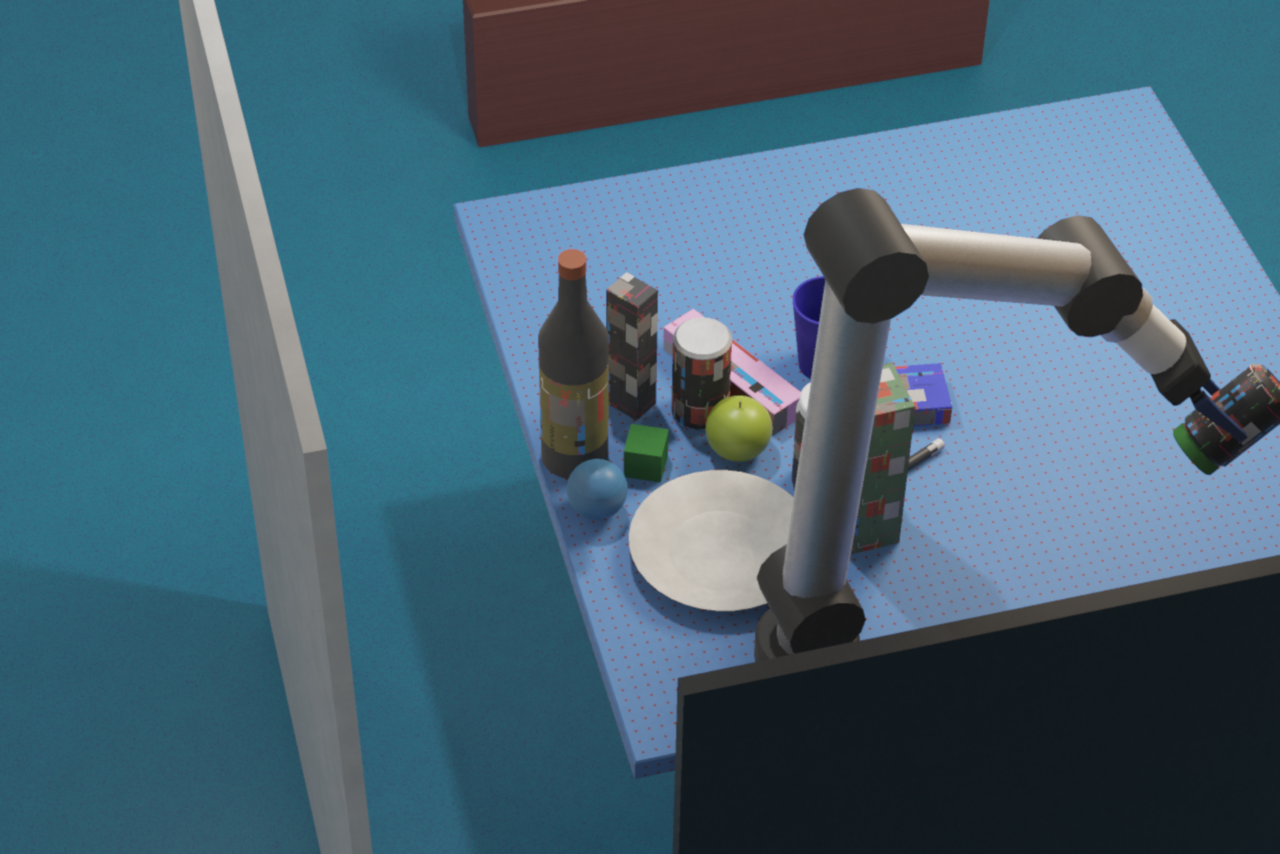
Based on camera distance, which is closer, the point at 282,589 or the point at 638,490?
the point at 638,490

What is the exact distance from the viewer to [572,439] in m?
2.947

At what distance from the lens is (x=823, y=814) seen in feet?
8.287

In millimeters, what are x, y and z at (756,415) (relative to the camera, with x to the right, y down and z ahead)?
(129, -13, 2976)

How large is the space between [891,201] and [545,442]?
0.615m

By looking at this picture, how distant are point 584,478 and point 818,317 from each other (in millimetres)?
379

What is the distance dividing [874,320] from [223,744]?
5.009ft

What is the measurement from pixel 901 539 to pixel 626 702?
0.376m

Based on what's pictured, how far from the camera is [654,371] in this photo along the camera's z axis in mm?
3033

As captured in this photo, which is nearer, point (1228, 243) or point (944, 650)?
point (944, 650)

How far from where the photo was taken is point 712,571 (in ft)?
9.509

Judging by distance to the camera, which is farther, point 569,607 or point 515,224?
point 569,607

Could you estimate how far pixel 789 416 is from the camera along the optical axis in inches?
119.77

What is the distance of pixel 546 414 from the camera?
2.939 meters

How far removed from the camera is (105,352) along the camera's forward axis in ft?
13.565

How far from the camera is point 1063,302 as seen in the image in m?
2.631

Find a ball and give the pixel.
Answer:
(597, 489)

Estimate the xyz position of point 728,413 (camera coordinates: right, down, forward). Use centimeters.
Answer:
(9.8, -1.5, 297.4)

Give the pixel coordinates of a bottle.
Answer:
(573, 374)
